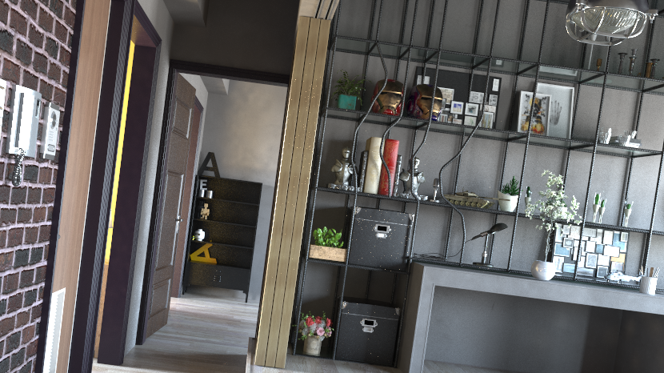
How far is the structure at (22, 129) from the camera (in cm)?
274.0
